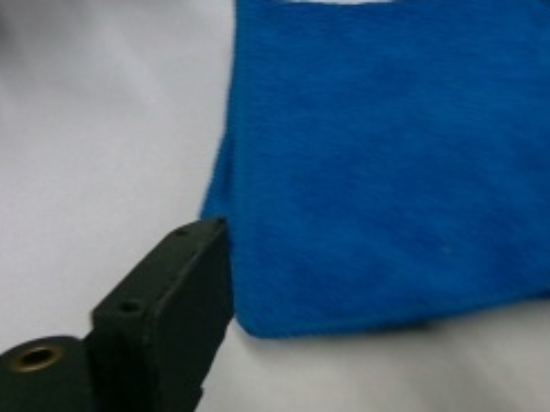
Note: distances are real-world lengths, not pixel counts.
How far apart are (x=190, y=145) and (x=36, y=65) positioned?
0.375 feet

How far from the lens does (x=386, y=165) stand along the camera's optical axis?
177mm

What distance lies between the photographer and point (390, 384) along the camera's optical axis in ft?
0.476

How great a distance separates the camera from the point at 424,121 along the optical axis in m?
0.186

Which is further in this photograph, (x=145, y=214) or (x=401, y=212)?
(x=145, y=214)

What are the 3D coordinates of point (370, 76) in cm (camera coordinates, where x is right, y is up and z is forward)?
(4.2, 5.6, 20.5)

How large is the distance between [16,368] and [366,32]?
19.9 centimetres

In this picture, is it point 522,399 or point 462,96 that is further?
point 462,96

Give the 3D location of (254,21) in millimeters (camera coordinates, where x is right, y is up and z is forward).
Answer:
(-8, 84, 226)

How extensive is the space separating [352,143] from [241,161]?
0.043m

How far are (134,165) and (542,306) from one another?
0.566 ft

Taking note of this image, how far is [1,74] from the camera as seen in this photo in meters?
0.279

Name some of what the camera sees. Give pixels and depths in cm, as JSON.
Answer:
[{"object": "cloth", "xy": [426, 148], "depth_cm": 17.8}]

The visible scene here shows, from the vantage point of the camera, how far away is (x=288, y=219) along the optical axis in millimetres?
168

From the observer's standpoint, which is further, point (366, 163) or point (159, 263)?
point (366, 163)

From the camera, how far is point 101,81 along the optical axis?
26.1 centimetres

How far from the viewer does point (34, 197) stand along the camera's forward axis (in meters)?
0.222

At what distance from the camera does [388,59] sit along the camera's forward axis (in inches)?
8.26
